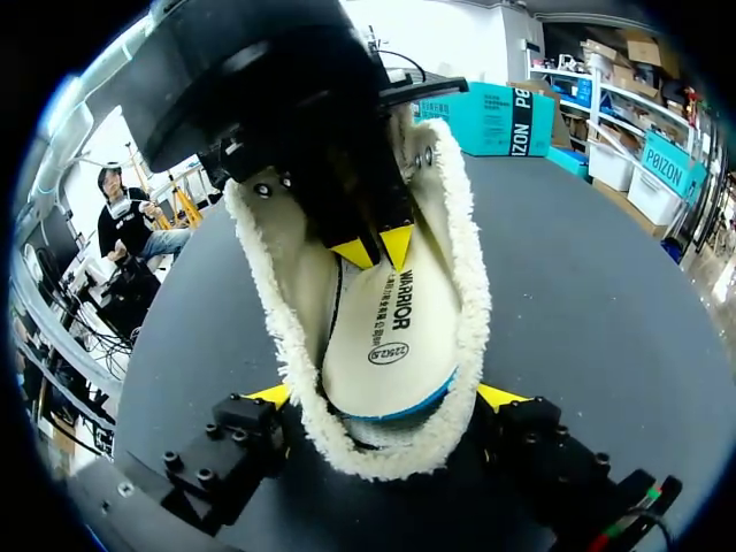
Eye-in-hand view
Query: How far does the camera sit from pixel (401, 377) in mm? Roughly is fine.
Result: 81 mm
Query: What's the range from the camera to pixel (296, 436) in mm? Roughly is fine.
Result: 97 mm
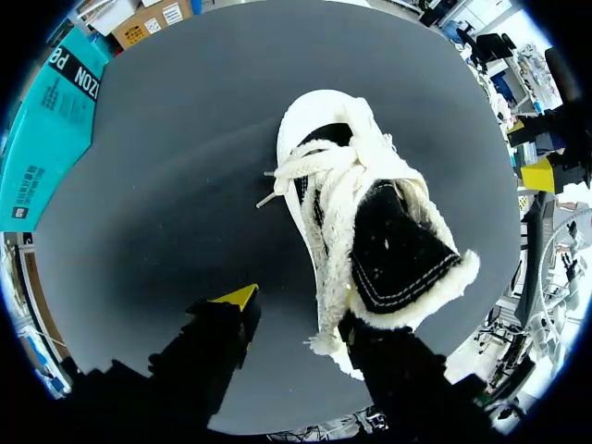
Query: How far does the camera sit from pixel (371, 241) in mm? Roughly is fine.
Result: 75 mm
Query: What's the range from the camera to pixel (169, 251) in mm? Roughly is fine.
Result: 156 mm
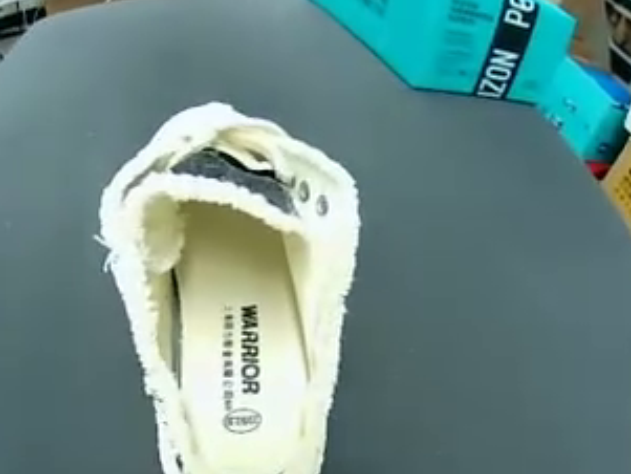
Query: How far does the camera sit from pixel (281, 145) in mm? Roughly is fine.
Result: 201 mm
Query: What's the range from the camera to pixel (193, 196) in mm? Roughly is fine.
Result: 154 mm
